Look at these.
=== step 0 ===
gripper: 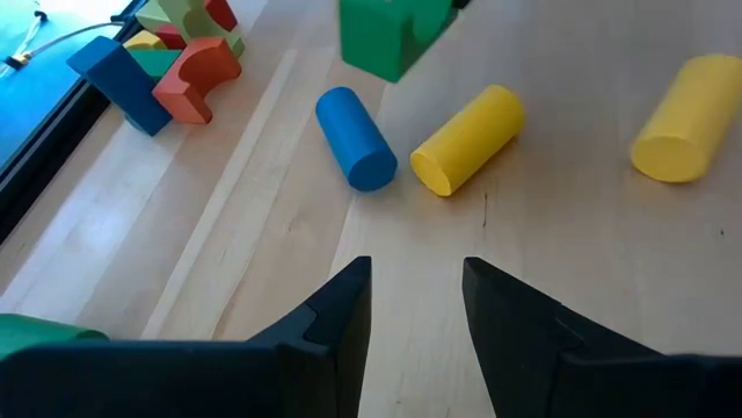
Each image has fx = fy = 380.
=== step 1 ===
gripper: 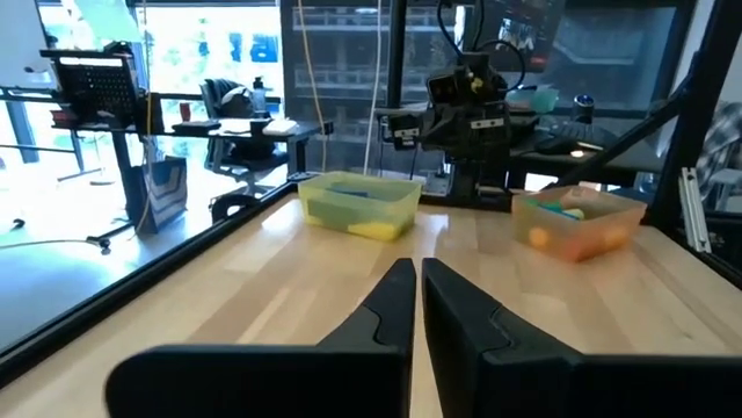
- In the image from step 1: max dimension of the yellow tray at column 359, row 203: 191 mm
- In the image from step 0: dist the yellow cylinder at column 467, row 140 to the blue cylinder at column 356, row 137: 58 mm
